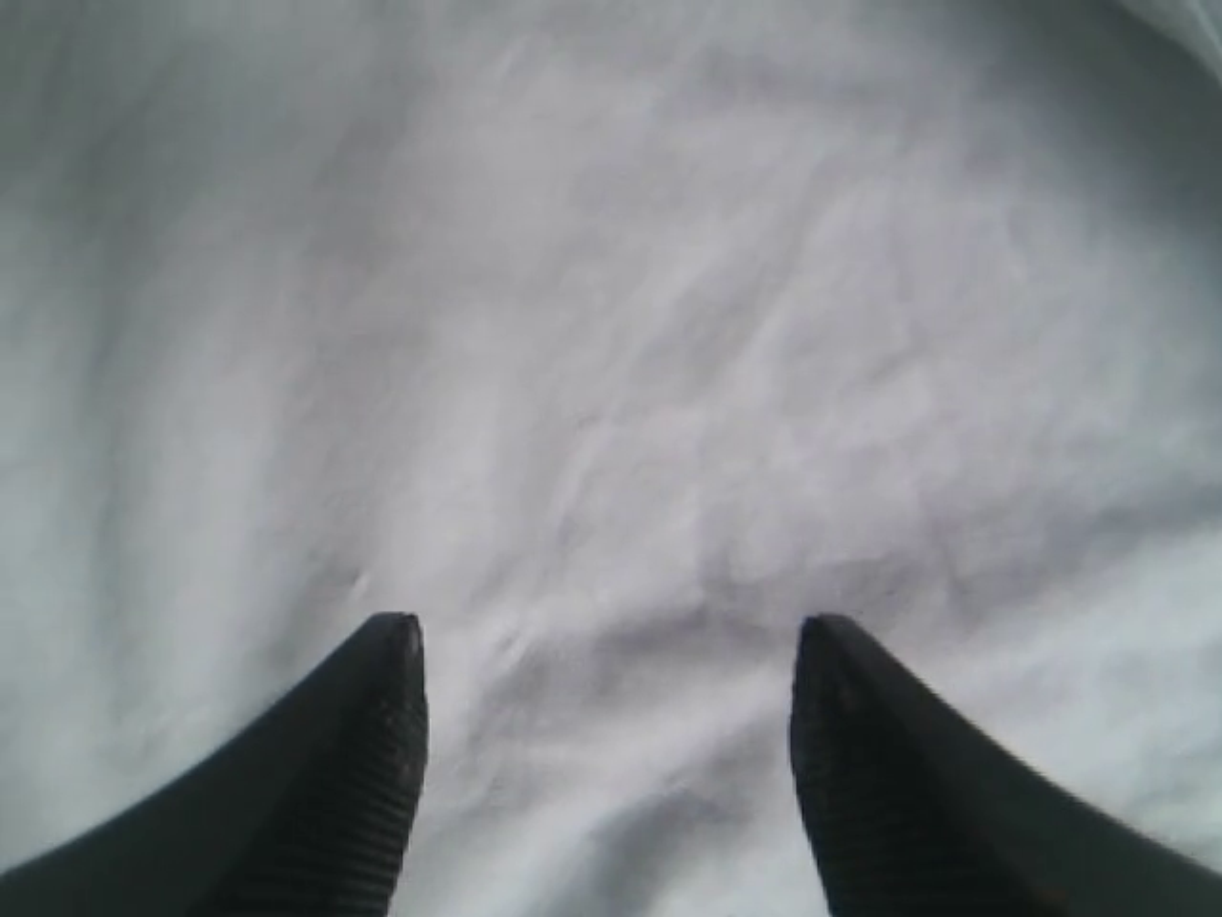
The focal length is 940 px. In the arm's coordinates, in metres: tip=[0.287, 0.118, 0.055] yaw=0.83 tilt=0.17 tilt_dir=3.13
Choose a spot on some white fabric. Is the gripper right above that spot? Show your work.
White fabric: pixel (604, 335)
Where the gripper would land: (638, 512)
Offset right in the picture ≈ -0.007 m
Offset up in the picture ≈ 0.034 m
Picture right, in the arm's axes = (cos(yaw), sin(yaw)) = (cos(0.83), sin(0.83)) = (0.675, 0.738)
Picture up, in the arm's axes = (-sin(yaw), cos(yaw)) = (-0.738, 0.675)
Move = offset right * picture right + offset up * picture up = -0.007 * (0.675, 0.738) + 0.034 * (-0.738, 0.675) = (-0.030, 0.018) m
Goal = tip + move = (0.287, 0.118) + (-0.030, 0.018) = (0.257, 0.136) m
Distance to move = sqrt((-0.030)^2 + 0.018^2) = 0.035 m
Lined up (within 0.02 m)? 0.035 >= 0.02, so no
